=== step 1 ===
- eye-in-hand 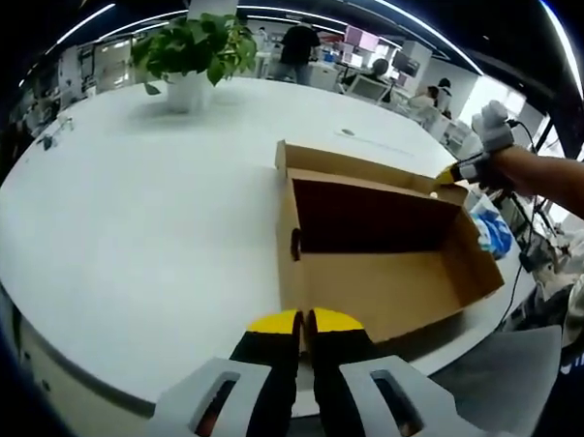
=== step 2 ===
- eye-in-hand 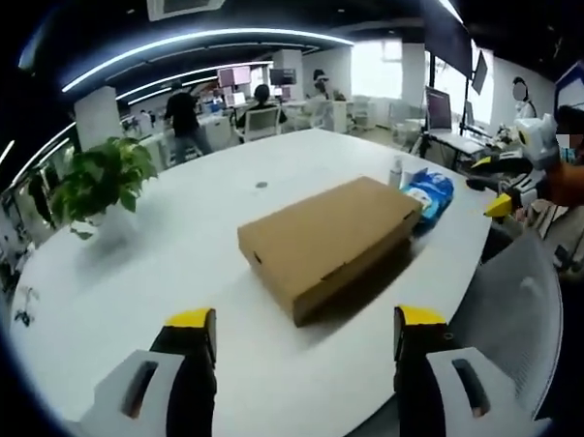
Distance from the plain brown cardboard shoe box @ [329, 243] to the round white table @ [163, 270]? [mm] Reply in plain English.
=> 353 millimeters
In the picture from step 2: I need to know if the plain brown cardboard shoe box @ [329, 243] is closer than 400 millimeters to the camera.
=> yes
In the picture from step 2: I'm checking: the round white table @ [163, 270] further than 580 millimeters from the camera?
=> no
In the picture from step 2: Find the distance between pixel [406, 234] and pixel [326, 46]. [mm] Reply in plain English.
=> approx 6649 millimeters
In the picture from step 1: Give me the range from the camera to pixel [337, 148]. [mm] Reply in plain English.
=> Somewhere near 465 millimeters.
